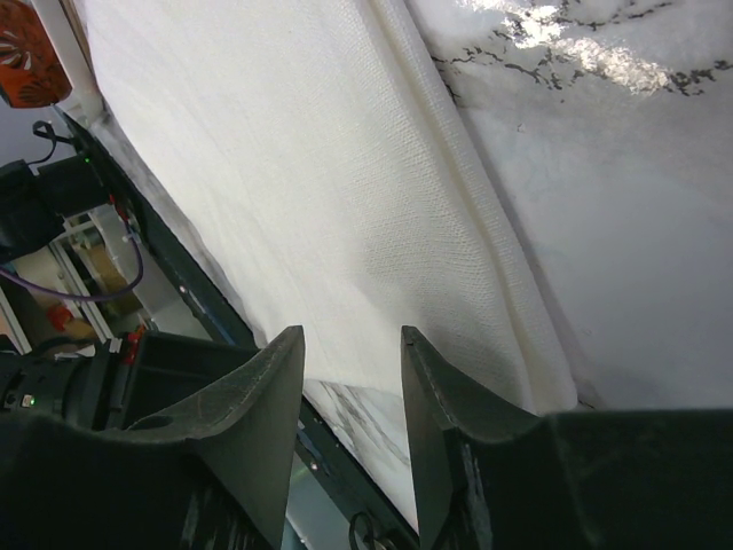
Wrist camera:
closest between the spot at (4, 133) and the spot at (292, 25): the spot at (292, 25)
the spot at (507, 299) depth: 12.4 centimeters
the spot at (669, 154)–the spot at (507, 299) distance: 5.5 centimeters
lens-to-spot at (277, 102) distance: 17.0 centimeters
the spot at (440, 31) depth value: 10.2 centimeters
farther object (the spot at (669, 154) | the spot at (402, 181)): the spot at (402, 181)
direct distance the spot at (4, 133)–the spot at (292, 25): 61.8 centimeters
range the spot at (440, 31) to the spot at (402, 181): 4.3 centimeters
